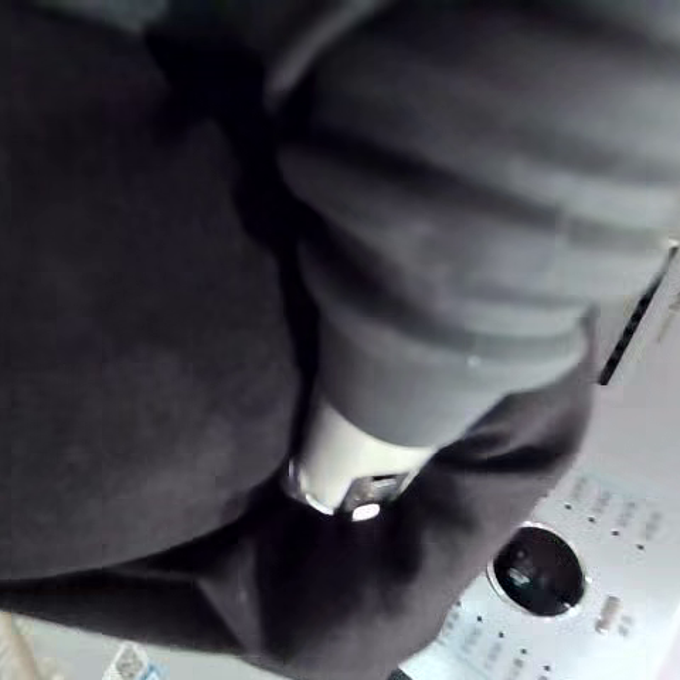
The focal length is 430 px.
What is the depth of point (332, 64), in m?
0.052
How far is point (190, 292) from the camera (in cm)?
8.0
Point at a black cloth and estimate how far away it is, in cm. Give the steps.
Location: (82, 482)
Edges: (115, 634), (249, 63)
Span in pixels = √((249 - 115)² + (634 - 63)²) = 587 px
Physical span ≈ 10.4 cm
Distance = focal length · physical span / span in pixels = 430 · 10.4 / 587 = 7.6 cm
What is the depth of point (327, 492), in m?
0.087
